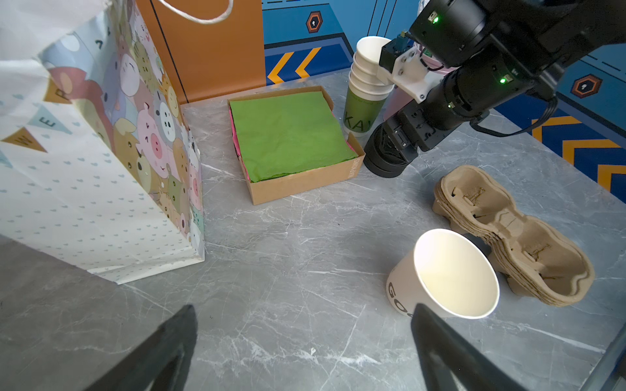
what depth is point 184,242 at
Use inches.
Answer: 10.1 inches
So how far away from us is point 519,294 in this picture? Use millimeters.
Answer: 328 millimeters
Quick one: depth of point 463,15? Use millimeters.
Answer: 196 millimeters
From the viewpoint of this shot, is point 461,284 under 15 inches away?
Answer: Yes
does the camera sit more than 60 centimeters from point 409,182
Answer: No
